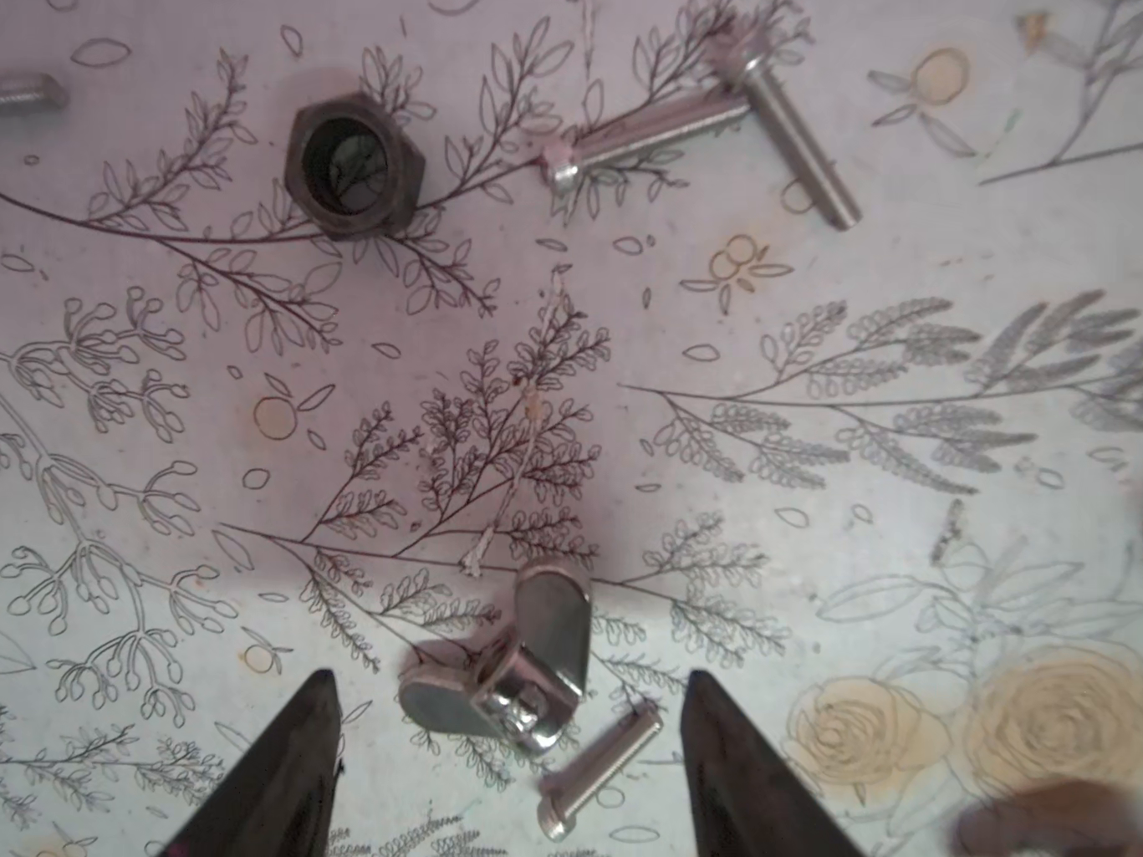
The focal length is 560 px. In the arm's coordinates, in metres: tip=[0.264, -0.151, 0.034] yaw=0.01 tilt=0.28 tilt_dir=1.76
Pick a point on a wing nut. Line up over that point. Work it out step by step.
Wing nut: at (496, 678)
Going straight down, the gripper lands at: (524, 604)
Gap right in the image ≈ -0.006 m
Gap up in the image ≈ -0.015 m
Image right, in the arm's axes = (cos(yaw), sin(yaw)) = (cos(0.01), sin(0.01)) = (1.000, 0.010)
Image up, in the arm's axes = (-sin(yaw), cos(yaw)) = (-0.010, 1.000)
Move = gap right * image right + gap up * image up = -0.006 * (1.000, 0.010) + (-0.015) * (-0.010, 1.000) = (-0.006, -0.015) m
Goal = tip + move = (0.264, -0.151) + (-0.006, -0.015) = (0.258, -0.166) m
Distance to move = sqrt((-0.006)^2 + (-0.015)^2) = 0.016 m
Lined up before moving (within 0.02 m)? 0.016 < 0.02, so yes
